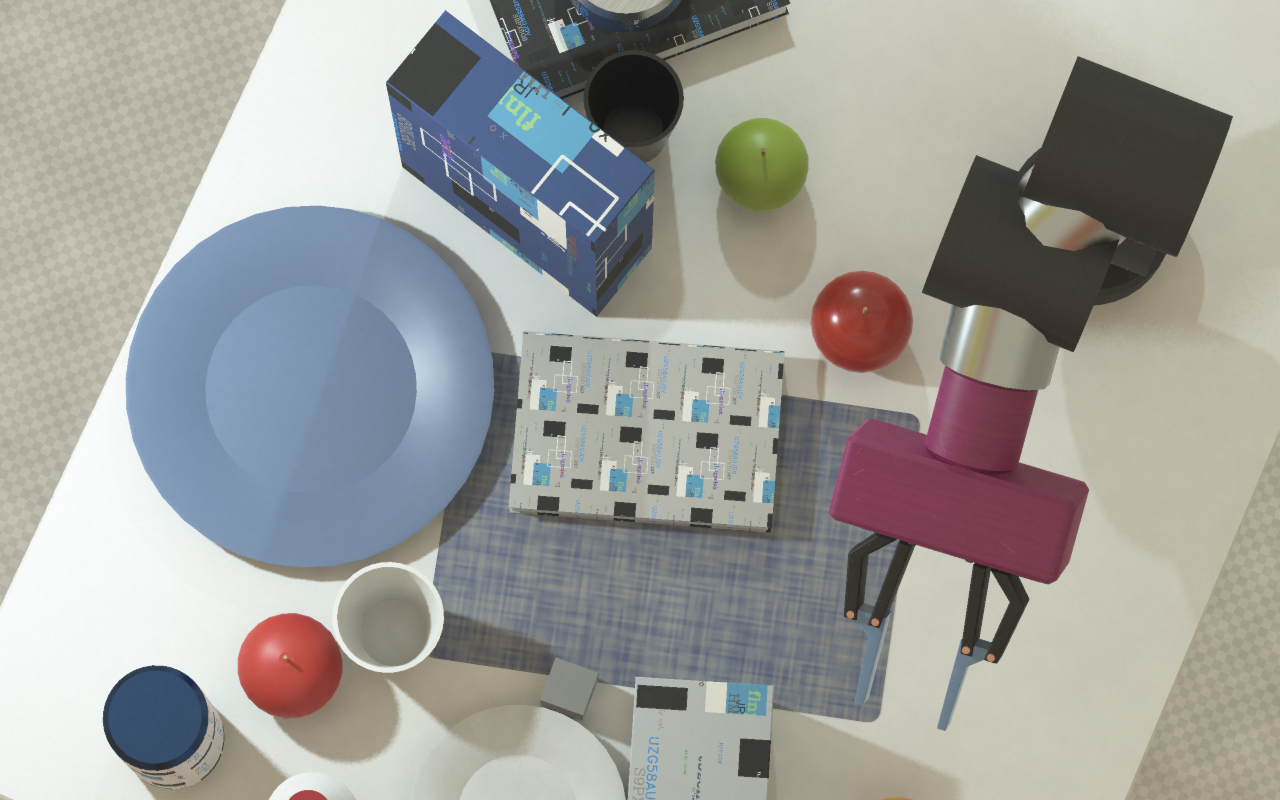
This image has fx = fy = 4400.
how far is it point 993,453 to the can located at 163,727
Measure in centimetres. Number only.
58
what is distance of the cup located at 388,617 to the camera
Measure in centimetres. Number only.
287
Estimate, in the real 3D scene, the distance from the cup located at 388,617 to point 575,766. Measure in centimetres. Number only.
16
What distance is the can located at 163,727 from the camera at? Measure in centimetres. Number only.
273
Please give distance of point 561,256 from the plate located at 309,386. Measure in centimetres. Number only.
21
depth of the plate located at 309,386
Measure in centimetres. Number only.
290
